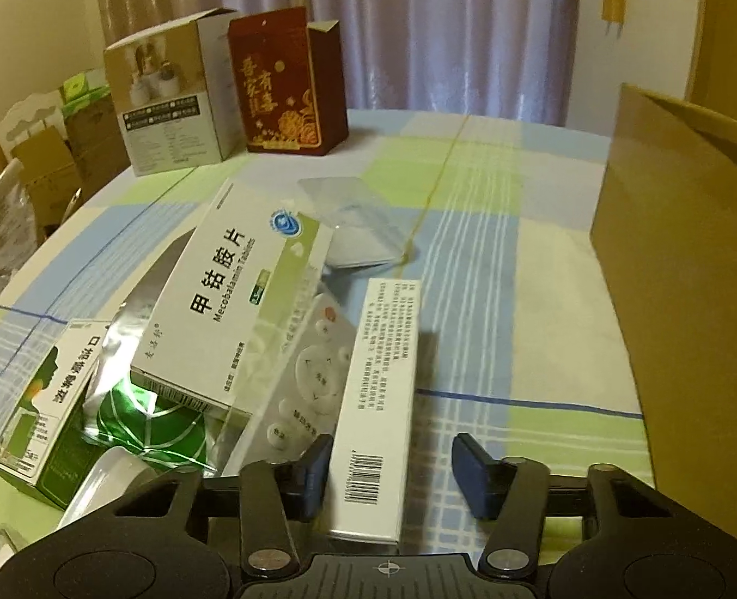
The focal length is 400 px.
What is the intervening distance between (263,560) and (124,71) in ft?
1.680

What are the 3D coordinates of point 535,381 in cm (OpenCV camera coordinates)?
(8.5, 4.0, 19.3)

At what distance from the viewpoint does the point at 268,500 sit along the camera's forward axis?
0.243 ft

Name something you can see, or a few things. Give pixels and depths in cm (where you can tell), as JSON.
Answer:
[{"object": "long white box", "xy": [378, 397], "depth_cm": 14.9}, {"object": "clear plastic case", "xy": [356, 223]}, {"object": "tablet box", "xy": [231, 294], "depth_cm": 18.5}, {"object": "clear bag", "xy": [312, 370]}, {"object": "open cardboard box", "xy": [716, 294], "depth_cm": 11.3}]

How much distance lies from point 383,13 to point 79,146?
0.994 metres

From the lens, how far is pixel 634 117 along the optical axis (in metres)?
0.188

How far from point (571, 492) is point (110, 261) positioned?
1.239 feet

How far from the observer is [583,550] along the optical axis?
4.9 cm

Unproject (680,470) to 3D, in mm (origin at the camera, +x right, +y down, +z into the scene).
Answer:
(129, 67, 122)

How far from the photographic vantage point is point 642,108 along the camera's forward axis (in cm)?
17.5

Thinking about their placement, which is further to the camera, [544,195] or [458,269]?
[544,195]

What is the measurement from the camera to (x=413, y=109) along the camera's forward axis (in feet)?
4.386

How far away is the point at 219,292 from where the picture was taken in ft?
0.603

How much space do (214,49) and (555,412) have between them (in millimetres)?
467

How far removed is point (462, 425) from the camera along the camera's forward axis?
0.178 metres

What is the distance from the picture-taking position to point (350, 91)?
1304mm

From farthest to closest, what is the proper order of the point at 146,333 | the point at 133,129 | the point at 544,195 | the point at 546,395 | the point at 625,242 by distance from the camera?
the point at 133,129, the point at 544,195, the point at 625,242, the point at 546,395, the point at 146,333

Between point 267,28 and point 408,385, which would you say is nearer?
point 408,385
